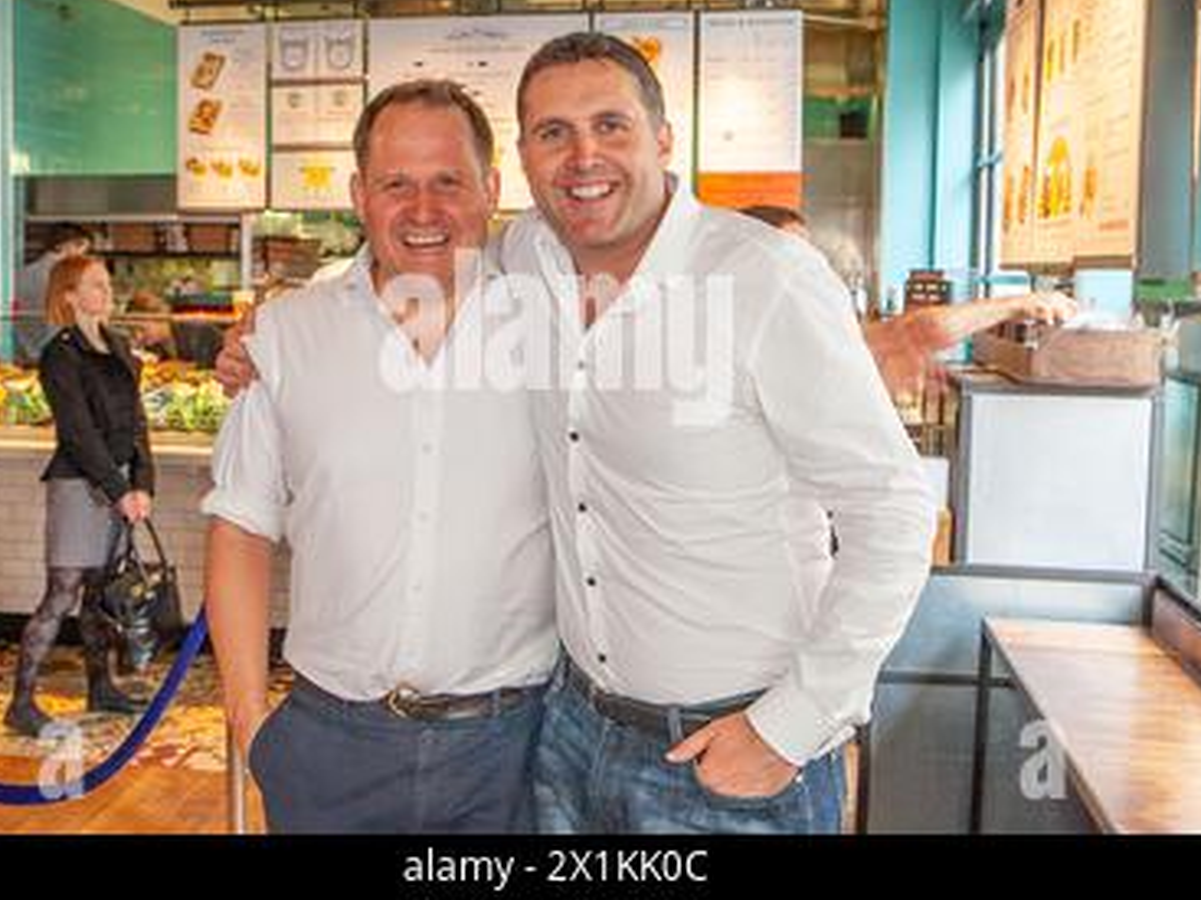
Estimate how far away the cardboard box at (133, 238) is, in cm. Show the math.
Endpoints: (109, 236), (157, 236)
Physical span ≈ 37.1 cm
Span in pixels = 157 - 109 = 48 px
Focal length ≈ 1300 px
Distance = focal length * physical span / span in pixels = 1300 * 37.1 / 48 = 1004.8 cm
